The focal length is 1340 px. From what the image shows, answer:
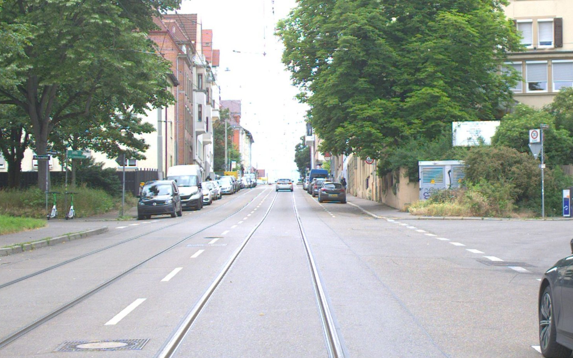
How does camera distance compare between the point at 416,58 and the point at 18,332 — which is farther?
the point at 416,58

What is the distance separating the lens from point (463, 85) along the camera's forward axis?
71.5 meters

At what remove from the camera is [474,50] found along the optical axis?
7098 cm

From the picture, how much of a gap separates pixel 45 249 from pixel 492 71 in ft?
152

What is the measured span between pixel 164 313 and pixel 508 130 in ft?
175

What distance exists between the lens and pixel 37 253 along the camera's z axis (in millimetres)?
27185

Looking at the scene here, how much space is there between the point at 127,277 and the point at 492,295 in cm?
570

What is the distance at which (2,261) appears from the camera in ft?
82.7

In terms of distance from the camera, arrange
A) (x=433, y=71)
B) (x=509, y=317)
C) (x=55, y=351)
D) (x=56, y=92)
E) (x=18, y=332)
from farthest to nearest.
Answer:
(x=433, y=71) > (x=56, y=92) > (x=509, y=317) > (x=18, y=332) > (x=55, y=351)

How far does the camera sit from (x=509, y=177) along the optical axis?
62440 millimetres

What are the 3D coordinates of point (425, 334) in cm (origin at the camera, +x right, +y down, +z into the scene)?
(139, 154, 1337)

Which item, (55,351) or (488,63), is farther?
(488,63)

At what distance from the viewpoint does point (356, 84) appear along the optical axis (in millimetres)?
71172

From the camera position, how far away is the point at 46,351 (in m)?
11.9

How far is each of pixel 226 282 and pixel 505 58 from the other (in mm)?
53440

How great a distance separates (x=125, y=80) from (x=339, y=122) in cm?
1891

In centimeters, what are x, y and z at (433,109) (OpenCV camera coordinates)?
(762, -357, 6972)

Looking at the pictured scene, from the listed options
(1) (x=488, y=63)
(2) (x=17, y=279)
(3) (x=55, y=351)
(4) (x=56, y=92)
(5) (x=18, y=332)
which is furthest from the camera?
(1) (x=488, y=63)

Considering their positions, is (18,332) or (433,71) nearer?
(18,332)

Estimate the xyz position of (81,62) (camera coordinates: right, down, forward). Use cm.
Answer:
(-842, -477, 5526)

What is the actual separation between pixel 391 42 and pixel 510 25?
6.40 m

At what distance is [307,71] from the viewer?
75850mm

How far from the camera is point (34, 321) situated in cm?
1459
